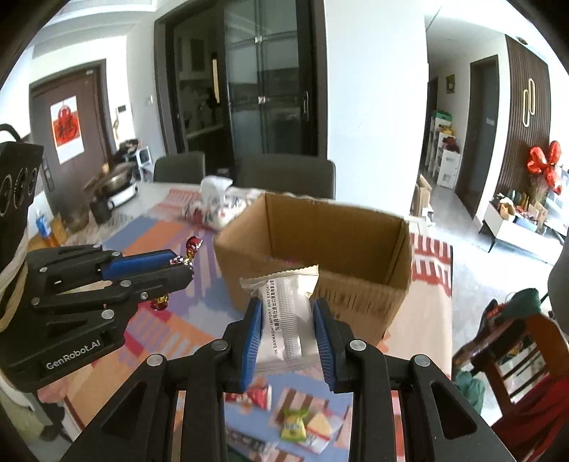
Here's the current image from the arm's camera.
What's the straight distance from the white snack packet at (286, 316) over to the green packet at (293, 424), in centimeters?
Close to 19.5 cm.
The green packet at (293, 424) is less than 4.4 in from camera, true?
nope
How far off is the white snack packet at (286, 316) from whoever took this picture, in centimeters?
Close to 10.9 cm.
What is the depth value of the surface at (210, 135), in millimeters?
2294 mm.
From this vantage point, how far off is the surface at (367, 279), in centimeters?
Roughly 37.6 cm from the viewpoint.
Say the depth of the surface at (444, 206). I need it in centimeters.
Close to 223.9 cm.
